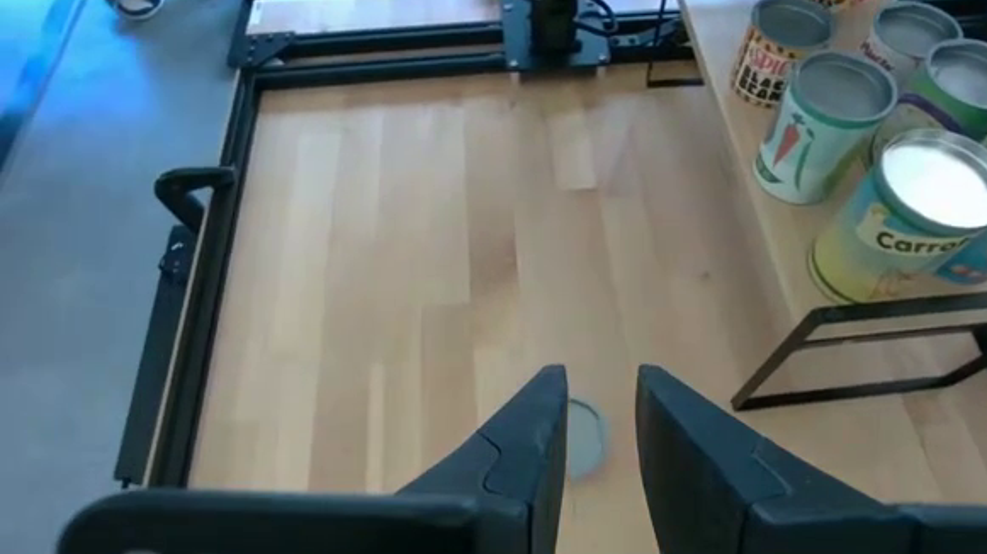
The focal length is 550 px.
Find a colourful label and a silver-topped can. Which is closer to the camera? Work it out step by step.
Colourful label: at (874, 250), depth ≈ 31.6 cm
Silver-topped can: at (911, 26), depth ≈ 41.6 cm
Compare the depths: 31.6 < 41.6
Answer: colourful label
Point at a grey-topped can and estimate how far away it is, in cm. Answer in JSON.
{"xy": [972, 84], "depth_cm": 35.2}
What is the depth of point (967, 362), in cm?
50.4
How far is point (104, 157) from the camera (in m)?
1.717
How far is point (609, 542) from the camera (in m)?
0.434
